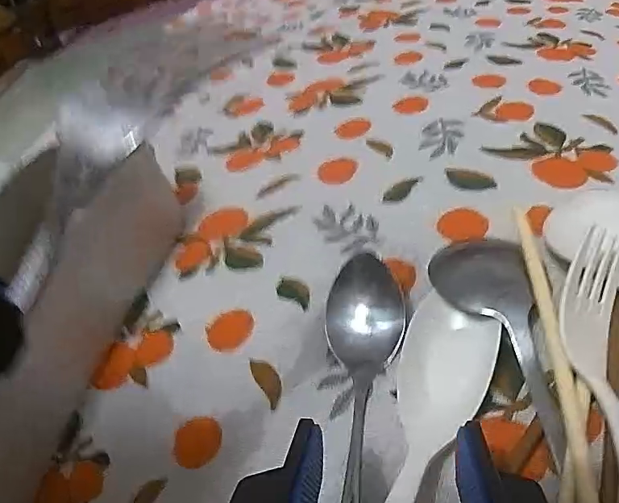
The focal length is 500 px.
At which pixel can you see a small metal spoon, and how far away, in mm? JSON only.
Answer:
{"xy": [364, 327], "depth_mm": 170}

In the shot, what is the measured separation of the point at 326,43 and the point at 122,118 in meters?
0.191

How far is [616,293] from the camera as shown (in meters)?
0.141

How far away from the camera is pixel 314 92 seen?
33.1 cm

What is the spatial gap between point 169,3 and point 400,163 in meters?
1.448

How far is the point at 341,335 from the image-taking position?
0.173 m

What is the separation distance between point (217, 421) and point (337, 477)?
0.170ft

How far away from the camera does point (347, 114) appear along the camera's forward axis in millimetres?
296

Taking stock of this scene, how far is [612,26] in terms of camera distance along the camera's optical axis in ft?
1.037

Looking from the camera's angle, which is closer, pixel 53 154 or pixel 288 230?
pixel 288 230

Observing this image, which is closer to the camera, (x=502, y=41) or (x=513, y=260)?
(x=513, y=260)

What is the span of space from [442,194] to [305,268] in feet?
0.231

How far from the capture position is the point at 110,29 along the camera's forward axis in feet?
4.735

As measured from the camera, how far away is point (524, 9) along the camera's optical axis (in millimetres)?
368

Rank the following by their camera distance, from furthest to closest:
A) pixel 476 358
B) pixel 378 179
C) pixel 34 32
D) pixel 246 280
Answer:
1. pixel 34 32
2. pixel 378 179
3. pixel 246 280
4. pixel 476 358

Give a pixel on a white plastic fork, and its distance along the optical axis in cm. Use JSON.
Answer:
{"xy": [594, 287], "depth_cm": 14.1}

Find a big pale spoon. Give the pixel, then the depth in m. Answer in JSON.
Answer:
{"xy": [433, 400], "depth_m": 0.148}

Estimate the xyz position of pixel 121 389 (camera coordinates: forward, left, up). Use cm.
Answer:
(19.6, 8.2, -5.6)

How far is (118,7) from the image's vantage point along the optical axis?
5.084 ft

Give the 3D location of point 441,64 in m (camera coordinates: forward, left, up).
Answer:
(0.315, -0.085, 0.130)
